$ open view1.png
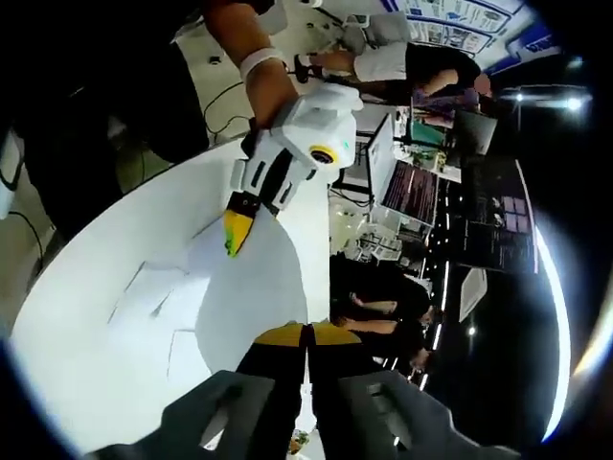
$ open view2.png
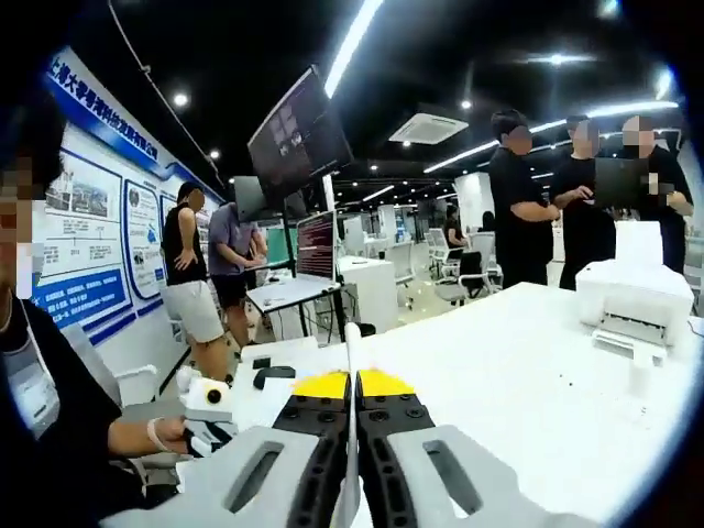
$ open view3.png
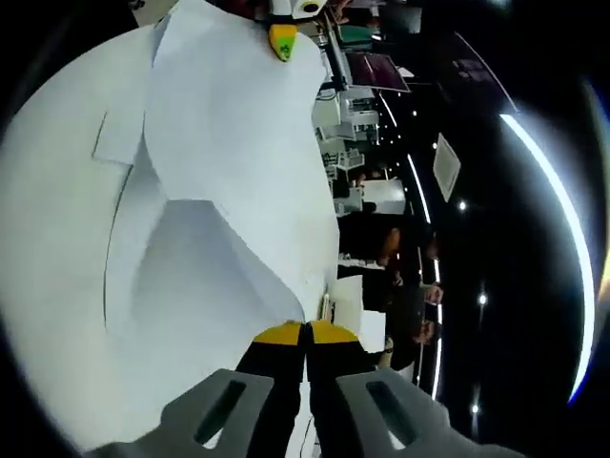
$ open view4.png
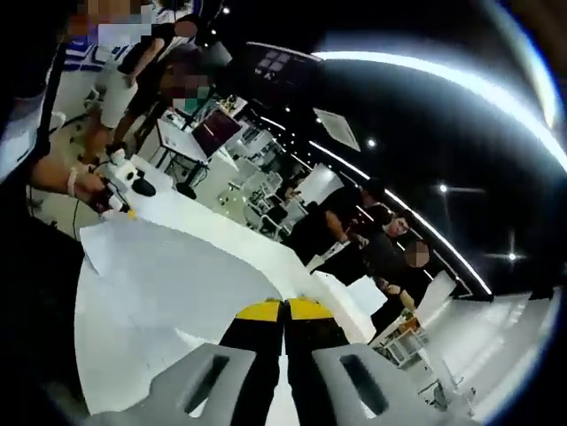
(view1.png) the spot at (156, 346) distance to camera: 256 mm
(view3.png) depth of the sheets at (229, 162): 220 mm
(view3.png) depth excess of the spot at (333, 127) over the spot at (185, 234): 2471 mm
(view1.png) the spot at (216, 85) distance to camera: 878 mm
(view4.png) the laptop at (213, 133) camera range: 855 mm
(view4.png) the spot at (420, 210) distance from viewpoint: 3263 mm
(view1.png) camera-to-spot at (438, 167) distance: 2712 mm
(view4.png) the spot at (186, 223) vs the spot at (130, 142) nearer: the spot at (186, 223)
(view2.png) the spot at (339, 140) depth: 586 mm
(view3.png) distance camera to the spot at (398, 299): 1215 mm
